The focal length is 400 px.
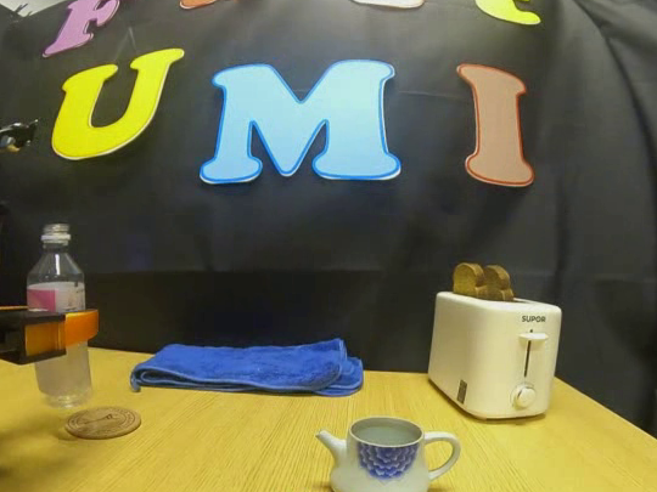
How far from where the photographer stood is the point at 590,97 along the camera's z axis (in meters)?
0.681

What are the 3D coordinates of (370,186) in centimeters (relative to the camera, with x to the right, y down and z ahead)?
(7.3, -12.1, 67.8)

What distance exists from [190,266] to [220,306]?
0.329 ft

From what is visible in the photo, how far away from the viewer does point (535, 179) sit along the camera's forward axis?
2.263 ft

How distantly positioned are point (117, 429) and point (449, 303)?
48.5 centimetres

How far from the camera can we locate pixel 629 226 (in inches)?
23.62

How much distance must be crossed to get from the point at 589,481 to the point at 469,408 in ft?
0.663

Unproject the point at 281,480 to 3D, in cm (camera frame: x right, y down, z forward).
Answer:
(-4.0, 22.5, 27.4)

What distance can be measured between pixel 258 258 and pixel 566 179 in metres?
0.640

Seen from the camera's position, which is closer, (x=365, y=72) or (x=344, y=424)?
(x=344, y=424)

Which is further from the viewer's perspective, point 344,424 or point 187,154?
point 187,154

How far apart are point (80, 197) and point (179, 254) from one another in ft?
0.899

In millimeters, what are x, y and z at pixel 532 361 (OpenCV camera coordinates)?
(253, 146, 411)

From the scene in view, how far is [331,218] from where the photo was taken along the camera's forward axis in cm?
67.2

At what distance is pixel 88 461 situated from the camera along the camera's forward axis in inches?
10.31

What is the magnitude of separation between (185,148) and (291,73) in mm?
261

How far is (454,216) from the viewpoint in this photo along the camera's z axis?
2.217ft

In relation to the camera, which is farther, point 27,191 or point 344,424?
point 27,191

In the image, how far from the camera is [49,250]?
0.949 feet

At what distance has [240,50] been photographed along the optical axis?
70.9cm

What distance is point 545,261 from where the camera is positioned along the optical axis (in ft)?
2.200
